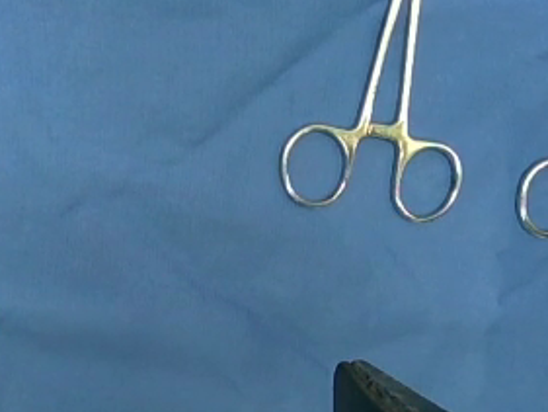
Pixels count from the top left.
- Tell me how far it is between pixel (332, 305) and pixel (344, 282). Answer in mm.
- Around 10 millimeters.
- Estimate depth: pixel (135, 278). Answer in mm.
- The depth is 278 millimeters.
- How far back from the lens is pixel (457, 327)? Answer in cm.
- Approximately 31.7 centimeters.
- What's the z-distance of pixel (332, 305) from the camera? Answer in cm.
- About 30.1 centimeters.
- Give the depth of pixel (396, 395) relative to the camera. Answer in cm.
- Estimated at 12.1 centimeters.
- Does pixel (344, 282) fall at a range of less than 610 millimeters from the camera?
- yes
